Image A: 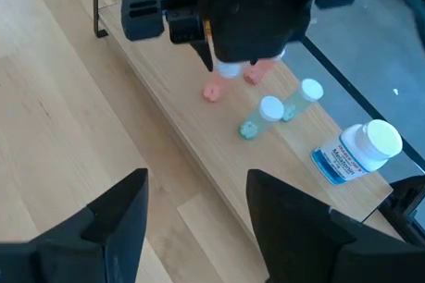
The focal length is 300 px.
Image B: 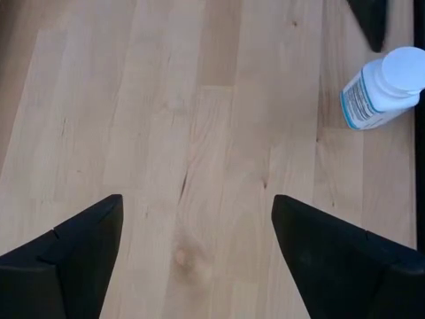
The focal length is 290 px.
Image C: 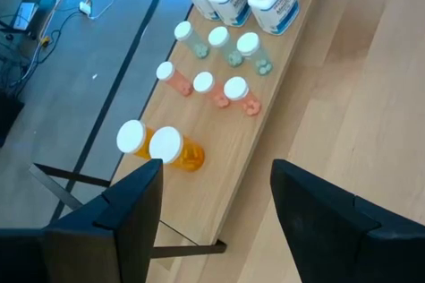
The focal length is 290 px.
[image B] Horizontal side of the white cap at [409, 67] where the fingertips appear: left
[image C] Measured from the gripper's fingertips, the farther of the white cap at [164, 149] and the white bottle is the white bottle.
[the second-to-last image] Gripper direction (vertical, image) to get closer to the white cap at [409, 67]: up.
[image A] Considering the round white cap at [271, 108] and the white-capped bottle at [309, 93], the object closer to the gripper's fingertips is the round white cap.
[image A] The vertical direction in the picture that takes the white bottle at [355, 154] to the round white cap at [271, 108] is up.
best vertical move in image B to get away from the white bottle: down
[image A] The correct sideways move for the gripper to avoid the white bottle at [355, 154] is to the left.
